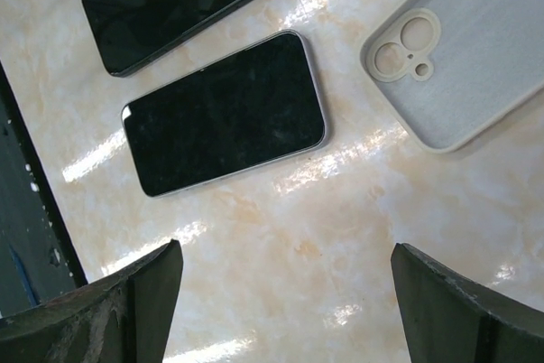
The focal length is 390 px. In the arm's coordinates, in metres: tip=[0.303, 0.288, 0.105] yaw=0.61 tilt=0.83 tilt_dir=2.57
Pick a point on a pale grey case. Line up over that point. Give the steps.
Pale grey case: pixel (519, 26)
Where the gripper would land: (348, 216)
Error right in the picture ≈ 0.083 m
Error up in the picture ≈ 0.098 m
Picture right, in the arm's axes = (cos(yaw), sin(yaw)) = (cos(0.61), sin(0.61)) = (0.820, 0.573)
Picture up, in the arm's axes = (-sin(yaw), cos(yaw)) = (-0.573, 0.820)
Move = error right · picture right + error up · picture up = 0.083 · (0.820, 0.573) + 0.098 · (-0.573, 0.820) = (0.012, 0.128) m
New position = tip + move = (0.303, 0.288) + (0.012, 0.128) = (0.315, 0.416) m
Length of the move = √(0.012² + 0.128²) = 0.129 m
Lined up before the move (within 0.02 m)? 0.129 ≥ 0.02, so no
